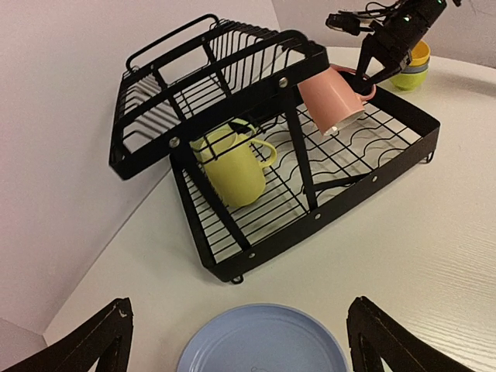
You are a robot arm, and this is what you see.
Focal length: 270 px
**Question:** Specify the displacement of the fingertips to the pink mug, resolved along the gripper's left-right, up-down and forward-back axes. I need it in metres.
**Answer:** right 0.135 m, up 0.034 m, forward 0.307 m

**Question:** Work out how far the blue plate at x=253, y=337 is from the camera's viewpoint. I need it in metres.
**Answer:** around 0.279 m

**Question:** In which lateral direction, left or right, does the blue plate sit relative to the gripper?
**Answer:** right

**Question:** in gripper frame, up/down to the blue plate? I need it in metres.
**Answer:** down 0.200 m

